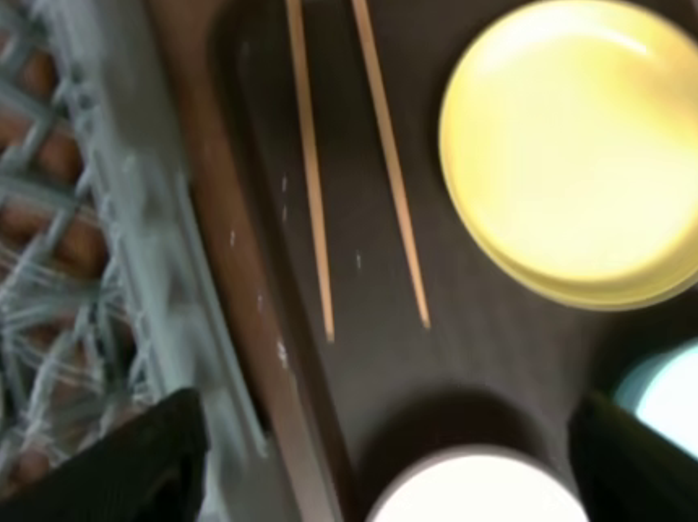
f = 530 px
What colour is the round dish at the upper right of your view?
Pale yellow

On which side, left or right, of the fingers is the white bowl at pixel column 476, row 493? Reply in plain English.
Right!

What is the depth gap between the gripper fingertips and the chopsticks at pixel column 382, row 114, along the approach direction only? No need to be exact. Reply in plain English.
25 cm or so.

Forward gap along the tool axis between gripper tips and the white bowl at pixel column 476, row 493? No need to be exact. Reply in plain English.
Roughly 12 cm.

Vertical offset of the white bowl at pixel column 476, row 493 w.r.t. gripper axis, tool frame. No need to be exact. Reply in plain English.
Target offset 18 cm down.

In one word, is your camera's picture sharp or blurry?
Blurry

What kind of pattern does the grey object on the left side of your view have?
An open lattice pattern

